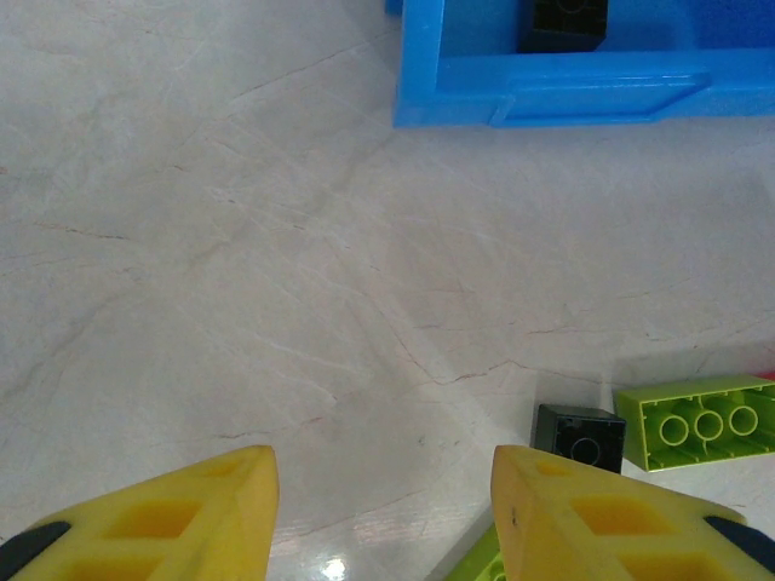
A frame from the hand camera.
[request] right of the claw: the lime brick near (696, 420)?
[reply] yes
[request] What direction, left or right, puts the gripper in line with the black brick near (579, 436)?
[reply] right
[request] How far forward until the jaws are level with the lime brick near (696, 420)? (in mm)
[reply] 91mm
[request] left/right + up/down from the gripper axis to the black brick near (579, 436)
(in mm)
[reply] 84mm right, 71mm down
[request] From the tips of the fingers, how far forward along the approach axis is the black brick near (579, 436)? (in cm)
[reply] 8.6cm
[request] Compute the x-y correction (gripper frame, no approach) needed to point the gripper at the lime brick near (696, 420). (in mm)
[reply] 137mm right, 68mm down
